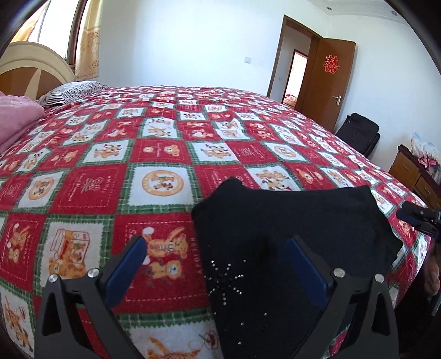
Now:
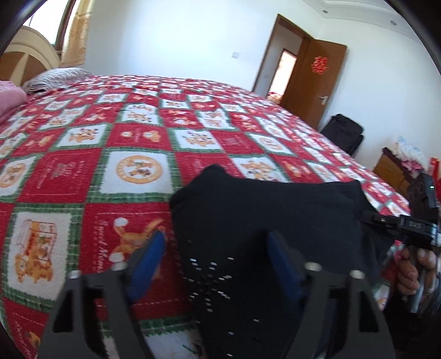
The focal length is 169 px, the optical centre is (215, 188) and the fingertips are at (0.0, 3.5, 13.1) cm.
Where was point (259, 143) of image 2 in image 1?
[274, 152]
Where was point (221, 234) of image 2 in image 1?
[235, 240]
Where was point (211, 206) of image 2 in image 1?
[227, 216]
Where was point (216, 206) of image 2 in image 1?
[231, 215]
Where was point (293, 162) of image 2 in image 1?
[307, 169]
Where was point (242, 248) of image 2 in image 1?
[258, 252]
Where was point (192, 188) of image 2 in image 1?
[210, 200]
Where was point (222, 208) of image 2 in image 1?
[236, 217]
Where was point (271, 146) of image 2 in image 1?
[285, 154]
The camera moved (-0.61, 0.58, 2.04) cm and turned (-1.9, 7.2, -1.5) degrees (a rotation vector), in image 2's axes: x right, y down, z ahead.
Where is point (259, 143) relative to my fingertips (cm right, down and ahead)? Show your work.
Match in image 1: (274, 152)
Lens distortion: small
With the camera's turn undone = (274, 152) rotated by (1.9, -7.2, 1.5) degrees = (252, 149)
Shift in x = 252 - 259 = -7 px, too small to triangulate
Depth by eye: about 33.0 cm
Right of the camera: about 9.2 cm
Down from the camera: about -9.2 cm
From the fingertips = (right, down, depth) - fingertips = (9.2, -9.2, 33.0) - (0.0, 3.5, 13.1) = (9.2, -12.7, 19.9) cm
Would the fingertips close on that exact spot? no
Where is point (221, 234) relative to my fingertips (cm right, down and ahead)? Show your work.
Match in image 1: (235, 240)
Lens distortion: too large to triangulate
Depth by eye: about 11.8 cm
Right of the camera = (x - centre x) * depth / focal length = (221 - 215) * 11.8 / 169 = 0.4 cm
Down from the camera = (y - centre y) * depth / focal length = (234 - 188) * 11.8 / 169 = 3.2 cm
From the fingertips = (right, down, depth) - fingertips = (0.4, 3.2, 11.8) - (0.0, 3.5, 13.1) = (0.4, -0.3, -1.3) cm
Would the fingertips close on that exact spot? yes
